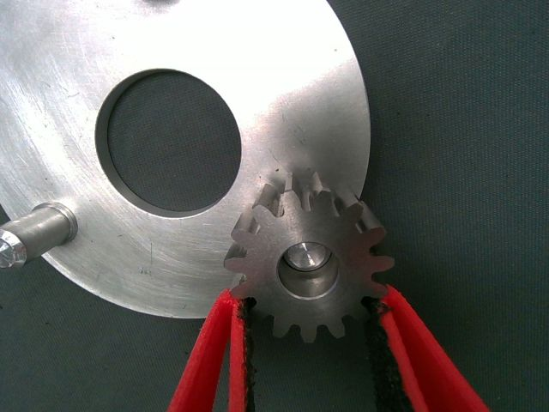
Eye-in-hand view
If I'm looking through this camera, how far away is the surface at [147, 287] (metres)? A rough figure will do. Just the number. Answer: 0.13
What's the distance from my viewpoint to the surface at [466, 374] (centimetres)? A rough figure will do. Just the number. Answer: 14
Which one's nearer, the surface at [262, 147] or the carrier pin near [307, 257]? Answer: carrier pin near [307, 257]
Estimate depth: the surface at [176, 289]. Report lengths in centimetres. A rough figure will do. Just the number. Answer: 13
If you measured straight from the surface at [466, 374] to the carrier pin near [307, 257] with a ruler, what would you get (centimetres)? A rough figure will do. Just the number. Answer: 11
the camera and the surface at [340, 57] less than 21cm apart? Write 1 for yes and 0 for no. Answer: 1
